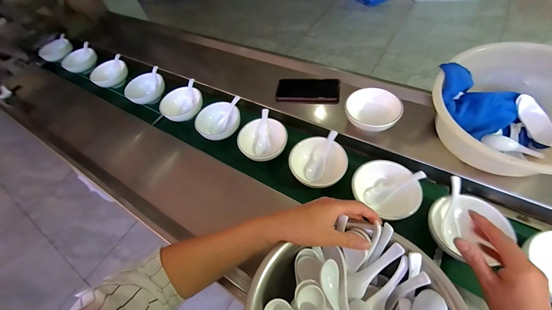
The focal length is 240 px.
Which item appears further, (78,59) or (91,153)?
(91,153)

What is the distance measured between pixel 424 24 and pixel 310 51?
1.068 metres

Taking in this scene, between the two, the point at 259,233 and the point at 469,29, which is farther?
the point at 469,29

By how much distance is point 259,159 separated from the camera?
0.535 meters

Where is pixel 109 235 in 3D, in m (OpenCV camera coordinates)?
(-1.065, 0.515, 1.509)

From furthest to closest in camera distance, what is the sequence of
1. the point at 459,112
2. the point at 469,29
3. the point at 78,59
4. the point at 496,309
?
1. the point at 469,29
2. the point at 78,59
3. the point at 459,112
4. the point at 496,309

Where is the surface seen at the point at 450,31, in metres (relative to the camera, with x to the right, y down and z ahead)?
(1.509, -1.071, 2.044)

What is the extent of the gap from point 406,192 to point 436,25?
2397 millimetres

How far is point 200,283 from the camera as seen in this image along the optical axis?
0.327 meters

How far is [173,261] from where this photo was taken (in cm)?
31.8

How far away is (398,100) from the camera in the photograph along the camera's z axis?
1.607ft

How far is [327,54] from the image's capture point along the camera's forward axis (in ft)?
6.902

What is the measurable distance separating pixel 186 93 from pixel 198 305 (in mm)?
1071

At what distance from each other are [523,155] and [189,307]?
1394 millimetres

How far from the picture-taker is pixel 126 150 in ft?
4.177

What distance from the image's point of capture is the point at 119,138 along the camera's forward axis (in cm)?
122.7

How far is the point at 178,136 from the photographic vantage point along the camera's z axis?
75.4 cm

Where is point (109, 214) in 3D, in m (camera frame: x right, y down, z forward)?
(-1.061, 0.379, 1.503)

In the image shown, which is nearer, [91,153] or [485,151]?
[485,151]

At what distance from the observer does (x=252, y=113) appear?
0.738 meters

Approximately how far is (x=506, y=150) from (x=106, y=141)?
148.5cm

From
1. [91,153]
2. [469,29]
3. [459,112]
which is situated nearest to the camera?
[459,112]

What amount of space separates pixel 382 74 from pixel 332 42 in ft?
1.903
